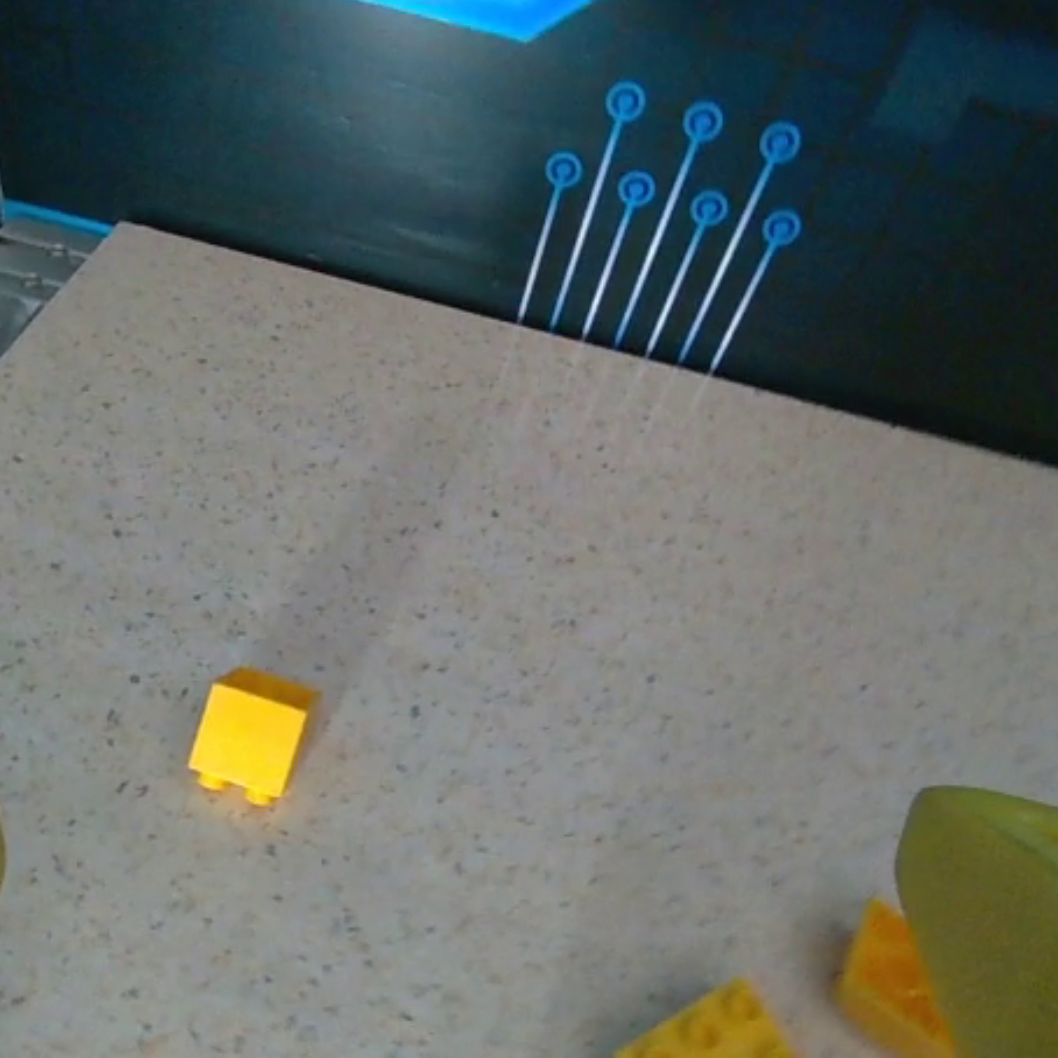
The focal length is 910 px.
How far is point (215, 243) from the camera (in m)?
0.507
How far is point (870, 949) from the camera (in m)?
0.275
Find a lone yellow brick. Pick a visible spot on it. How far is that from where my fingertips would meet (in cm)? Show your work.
Where the fingertips would meet: at (445, 830), depth ≈ 9.3 cm
Lone yellow brick: at (250, 735), depth ≈ 28.4 cm
Ahead = object depth − fingertip depth = 28.4 − 9.3 = 19.1 cm
Right of the fingertips ≈ -5.8 cm
Down from the fingertips ≈ 4.0 cm
Straight-line distance = √(ahead² + right² + down²) = √(19.1² + (-5.8)² + 4.0²) = 20.4 cm
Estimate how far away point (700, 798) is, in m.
0.322
